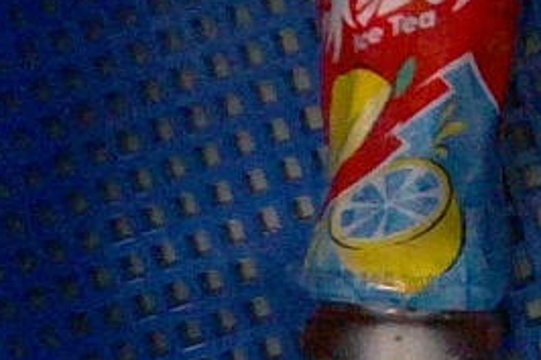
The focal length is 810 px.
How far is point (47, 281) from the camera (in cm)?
31.4
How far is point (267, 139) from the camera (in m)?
0.298
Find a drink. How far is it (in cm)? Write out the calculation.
Pixel: (405, 269)
Edges: (327, 134), (494, 140)
Apparent span = √((494 - 327)² + (140 - 134)²) = 167 px
True span ≈ 5.2 cm
Distance = focal length · true span / apparent span = 810 · 5.2 / 167 = 25.2 cm
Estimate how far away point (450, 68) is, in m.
0.240
